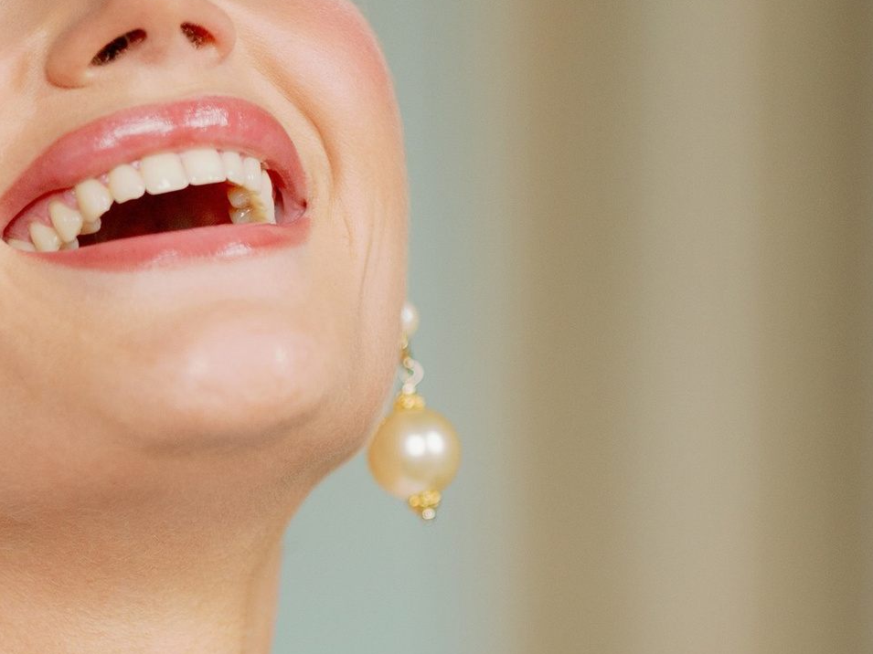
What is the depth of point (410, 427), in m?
1.640
